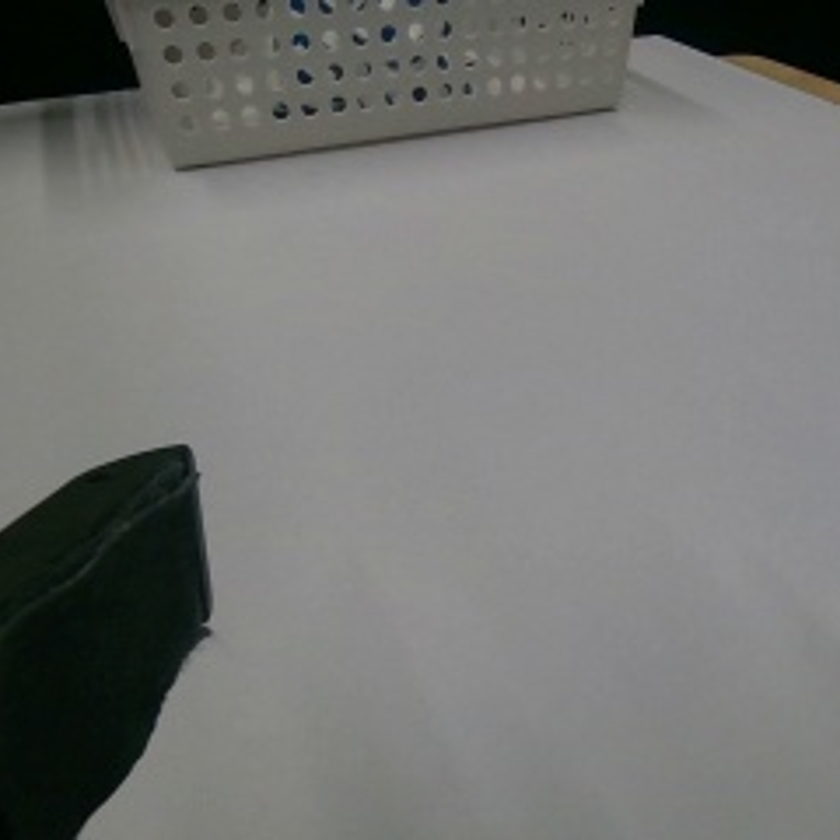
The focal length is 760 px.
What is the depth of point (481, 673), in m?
0.165
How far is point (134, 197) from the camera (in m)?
0.355
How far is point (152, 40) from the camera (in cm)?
34.2
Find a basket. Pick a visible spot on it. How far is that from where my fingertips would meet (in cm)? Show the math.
Where the fingertips would meet: pixel (569, 464), depth ~ 11.2 cm
Basket: pixel (365, 68), depth ~ 38.8 cm
Forward = object depth - fingertip depth = 38.8 - 11.2 = 27.6 cm
Right of the fingertips ~ -8.2 cm
Down from the fingertips ~ -18.7 cm
Total distance = sqrt(forward**2 + right**2 + down**2) = sqrt(27.6**2 + (-8.2)**2 + (-18.7)**2) = 34.3 cm
